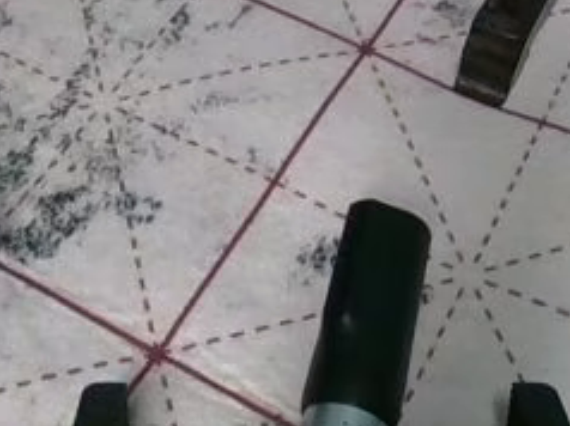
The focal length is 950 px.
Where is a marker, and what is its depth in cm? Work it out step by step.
Pixel: (367, 283)
Edge pixels: (302, 396), (398, 415)
Apparent span = sqrt((398 - 302)^2 + (415 - 396)^2) = 98 px
True span ≈ 1.8 cm
Depth = focal length * true span / apparent span = 950 * 1.8 / 98 = 17.4 cm
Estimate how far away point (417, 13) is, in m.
0.263
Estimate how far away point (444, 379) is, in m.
0.194
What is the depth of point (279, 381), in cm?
19.5
